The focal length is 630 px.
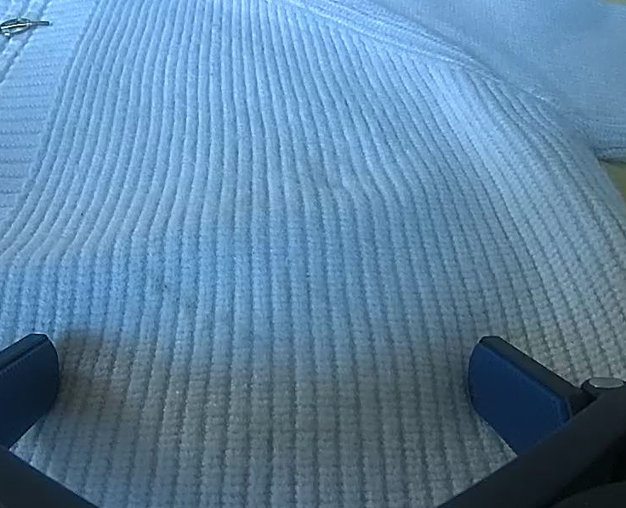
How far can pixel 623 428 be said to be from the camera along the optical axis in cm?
7.9

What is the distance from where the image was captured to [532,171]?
19.2 centimetres

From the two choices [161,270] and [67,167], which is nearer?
[161,270]

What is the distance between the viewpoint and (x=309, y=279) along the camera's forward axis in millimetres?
165

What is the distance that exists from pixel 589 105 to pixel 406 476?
182 mm

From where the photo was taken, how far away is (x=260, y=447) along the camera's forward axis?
0.427 feet

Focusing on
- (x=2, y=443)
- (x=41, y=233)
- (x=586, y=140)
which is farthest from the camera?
(x=586, y=140)

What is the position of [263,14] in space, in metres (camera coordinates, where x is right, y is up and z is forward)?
(-0.023, 0.114, 0.286)

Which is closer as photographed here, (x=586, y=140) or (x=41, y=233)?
(x=41, y=233)

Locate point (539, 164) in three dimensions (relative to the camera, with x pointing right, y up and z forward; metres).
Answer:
(0.073, 0.027, 0.192)

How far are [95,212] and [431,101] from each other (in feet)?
0.420

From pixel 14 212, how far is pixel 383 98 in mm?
137

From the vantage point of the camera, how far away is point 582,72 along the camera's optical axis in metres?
0.262

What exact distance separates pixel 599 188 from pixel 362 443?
0.367ft

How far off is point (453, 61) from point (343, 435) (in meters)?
0.170

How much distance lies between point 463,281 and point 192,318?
7.1 centimetres

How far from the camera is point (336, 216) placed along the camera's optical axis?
0.598 ft

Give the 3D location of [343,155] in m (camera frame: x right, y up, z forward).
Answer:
(0.010, 0.032, 0.205)

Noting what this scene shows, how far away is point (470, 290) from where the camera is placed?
0.162m

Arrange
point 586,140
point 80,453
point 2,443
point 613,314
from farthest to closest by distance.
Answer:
point 586,140
point 613,314
point 80,453
point 2,443

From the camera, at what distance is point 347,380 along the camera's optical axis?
14.3cm

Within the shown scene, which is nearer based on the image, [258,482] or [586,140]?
[258,482]

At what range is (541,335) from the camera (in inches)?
5.94
